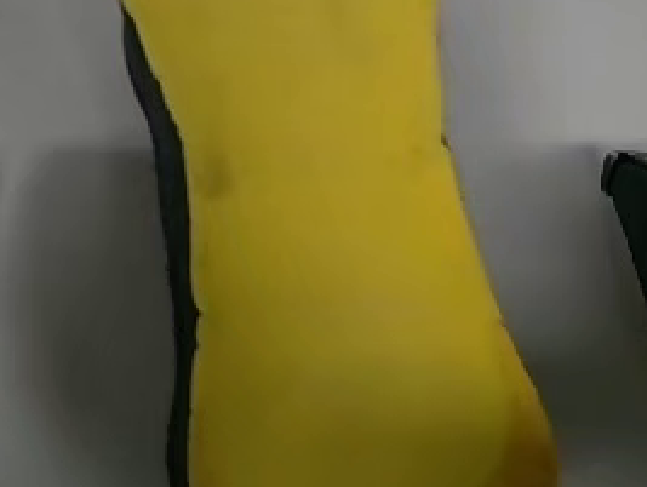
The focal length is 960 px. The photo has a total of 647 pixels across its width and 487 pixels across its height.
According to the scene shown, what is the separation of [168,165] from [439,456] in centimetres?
4.0

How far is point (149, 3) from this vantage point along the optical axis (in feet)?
0.327

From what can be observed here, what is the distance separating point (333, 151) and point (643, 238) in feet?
0.108

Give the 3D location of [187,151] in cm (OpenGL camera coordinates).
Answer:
(-1.4, 0.9, -9.6)

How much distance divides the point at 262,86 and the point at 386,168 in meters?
0.015

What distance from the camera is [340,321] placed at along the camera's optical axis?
0.092 meters

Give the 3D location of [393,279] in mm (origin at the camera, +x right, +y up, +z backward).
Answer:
(6, -3, -94)

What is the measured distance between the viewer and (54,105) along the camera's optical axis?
0.378 feet

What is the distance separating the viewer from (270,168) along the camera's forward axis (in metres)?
0.096

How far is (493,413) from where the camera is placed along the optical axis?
92 millimetres

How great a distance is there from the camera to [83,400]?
0.105 m

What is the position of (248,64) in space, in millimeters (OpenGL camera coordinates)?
(-8, 19, -99)

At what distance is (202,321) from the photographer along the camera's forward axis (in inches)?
3.67

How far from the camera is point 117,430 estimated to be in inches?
4.12

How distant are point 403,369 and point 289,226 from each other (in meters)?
0.017

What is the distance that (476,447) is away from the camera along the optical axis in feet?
0.299

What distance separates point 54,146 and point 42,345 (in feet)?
0.080
